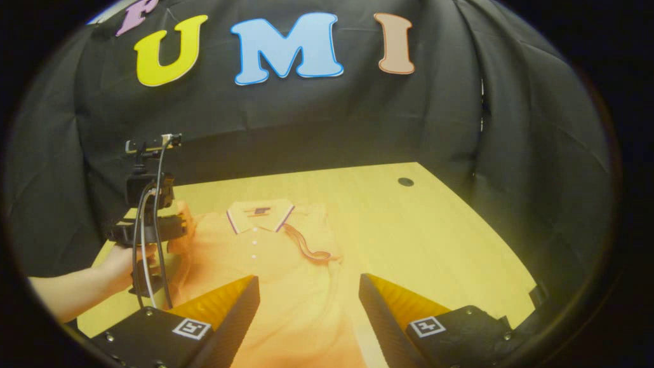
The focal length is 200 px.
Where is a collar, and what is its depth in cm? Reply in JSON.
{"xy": [278, 207], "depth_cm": 51.4}
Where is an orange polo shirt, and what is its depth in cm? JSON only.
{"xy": [244, 231], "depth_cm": 44.4}
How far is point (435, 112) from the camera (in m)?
0.581
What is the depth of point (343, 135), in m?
0.656
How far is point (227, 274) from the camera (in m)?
0.341
